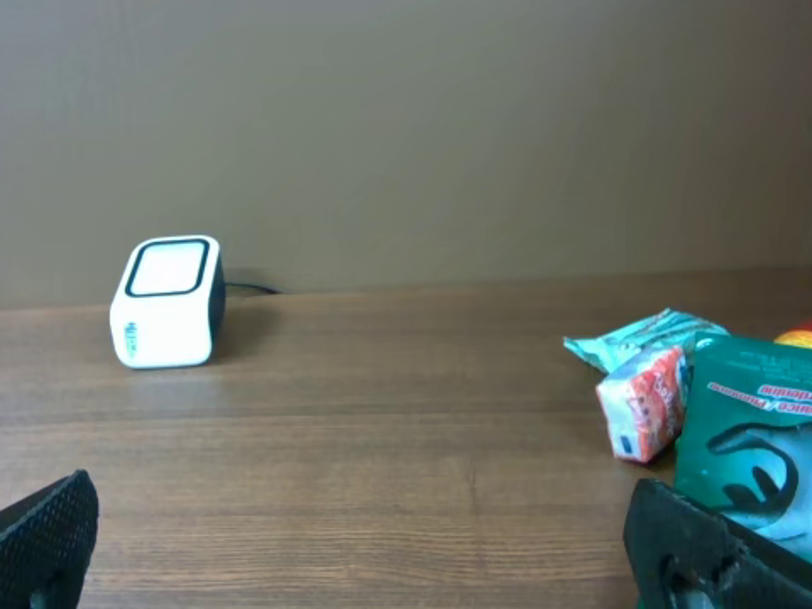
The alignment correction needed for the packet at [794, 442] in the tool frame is 243 millimetres right and 128 millimetres down.
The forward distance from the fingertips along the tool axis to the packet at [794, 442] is 177 millimetres.
